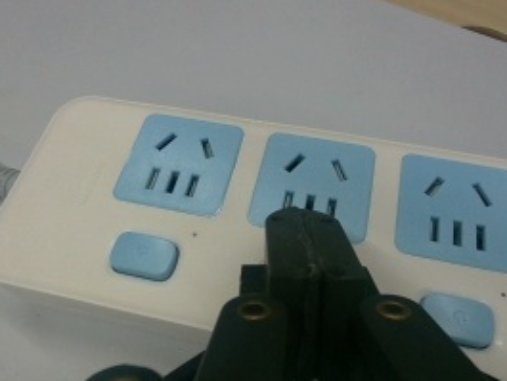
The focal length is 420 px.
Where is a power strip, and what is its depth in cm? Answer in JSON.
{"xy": [125, 232], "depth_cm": 11.8}
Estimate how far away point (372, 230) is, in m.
0.117
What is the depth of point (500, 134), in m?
0.170
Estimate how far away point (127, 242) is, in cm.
11.6
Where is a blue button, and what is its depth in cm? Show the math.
Position in the image: (144, 253)
Edge pixels: (111, 249), (175, 263)
Size in pixels = √((175 − 111)² + (263 − 249)²) = 66 px
Actual size ≈ 1.9 cm
Distance from the camera = focal length × actual size ÷ size in pixels = 420 × 1.9 ÷ 66 = 12.1 cm
